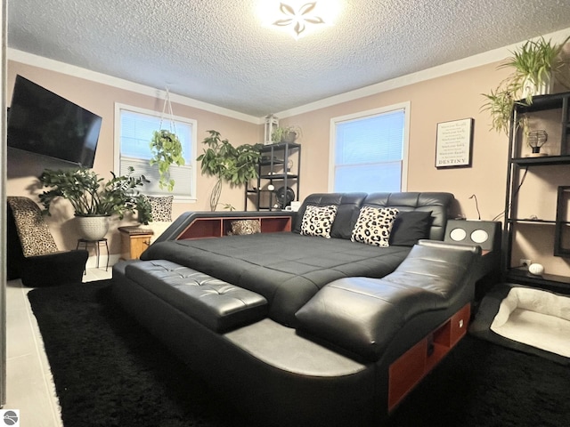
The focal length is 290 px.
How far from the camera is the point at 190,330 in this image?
4.54 feet

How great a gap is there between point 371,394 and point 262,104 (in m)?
4.36

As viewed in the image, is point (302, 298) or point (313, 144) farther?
point (313, 144)

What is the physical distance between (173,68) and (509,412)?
403cm

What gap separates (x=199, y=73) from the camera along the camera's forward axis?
138 inches

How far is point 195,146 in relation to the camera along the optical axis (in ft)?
14.8

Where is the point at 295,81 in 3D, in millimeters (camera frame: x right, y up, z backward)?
(130, 1681, -3691)

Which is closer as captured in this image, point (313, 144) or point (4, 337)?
point (4, 337)

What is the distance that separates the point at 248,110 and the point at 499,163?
12.0 ft

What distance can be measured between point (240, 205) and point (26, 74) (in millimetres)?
3159

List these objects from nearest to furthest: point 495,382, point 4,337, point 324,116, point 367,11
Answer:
point 4,337
point 495,382
point 367,11
point 324,116

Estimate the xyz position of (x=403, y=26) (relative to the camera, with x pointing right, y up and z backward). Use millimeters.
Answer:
(1005, 1597, -2475)

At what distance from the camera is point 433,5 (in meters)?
2.20

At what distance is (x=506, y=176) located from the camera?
2746mm

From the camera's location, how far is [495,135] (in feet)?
9.30

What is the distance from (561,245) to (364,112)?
8.23 ft

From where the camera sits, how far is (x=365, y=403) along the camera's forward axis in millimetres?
998

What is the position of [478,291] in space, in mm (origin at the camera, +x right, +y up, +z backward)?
(1659, -668, -2488)

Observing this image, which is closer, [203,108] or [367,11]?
[367,11]

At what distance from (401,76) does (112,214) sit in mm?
3831

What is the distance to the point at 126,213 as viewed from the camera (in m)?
3.85

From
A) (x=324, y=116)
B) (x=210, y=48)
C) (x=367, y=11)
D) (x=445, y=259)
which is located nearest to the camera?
(x=445, y=259)

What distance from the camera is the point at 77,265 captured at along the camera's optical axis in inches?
114
